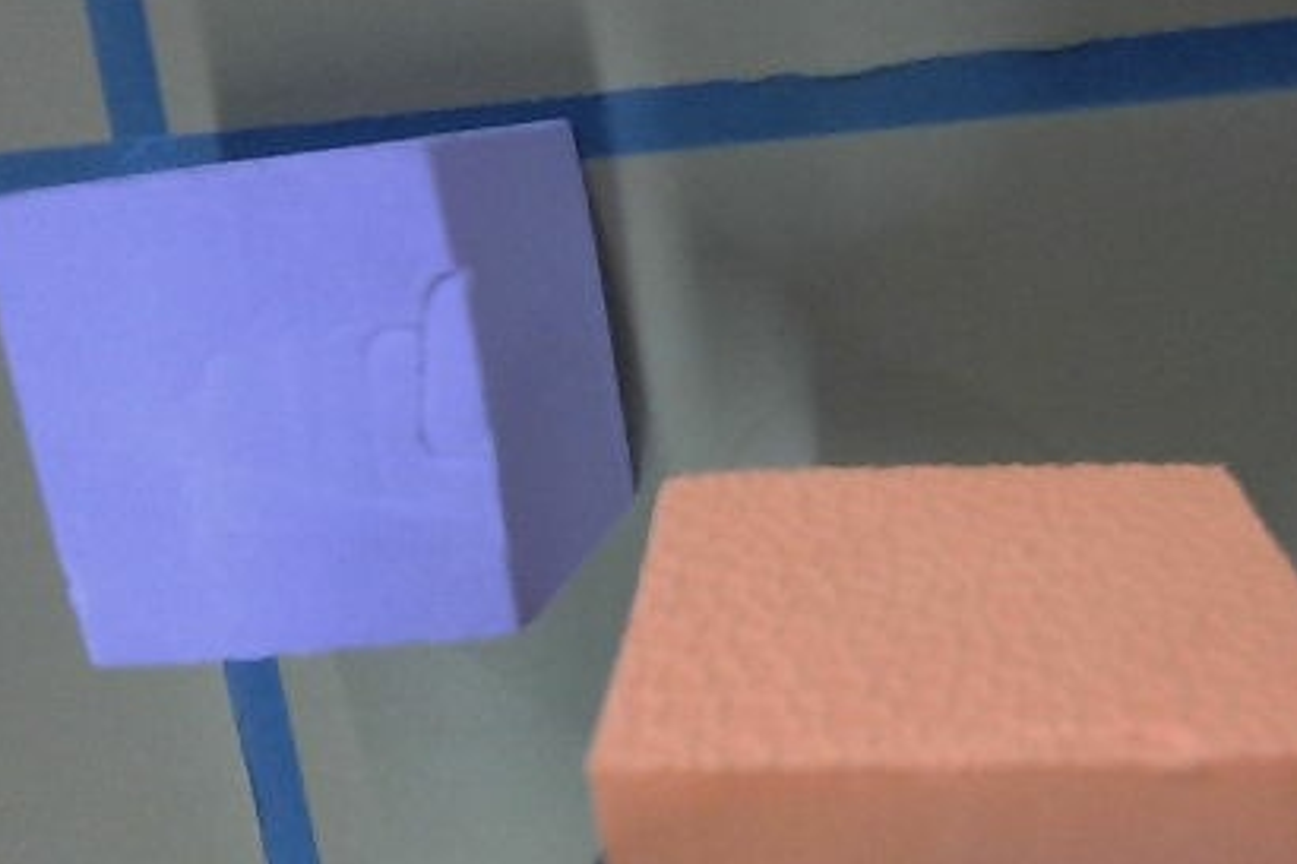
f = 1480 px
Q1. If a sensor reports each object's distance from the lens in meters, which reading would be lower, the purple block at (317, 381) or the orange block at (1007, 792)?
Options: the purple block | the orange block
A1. the orange block

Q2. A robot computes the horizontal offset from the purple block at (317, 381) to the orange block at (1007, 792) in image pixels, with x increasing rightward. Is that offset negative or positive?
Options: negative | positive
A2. positive

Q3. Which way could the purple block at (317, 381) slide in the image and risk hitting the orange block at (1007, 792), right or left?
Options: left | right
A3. right

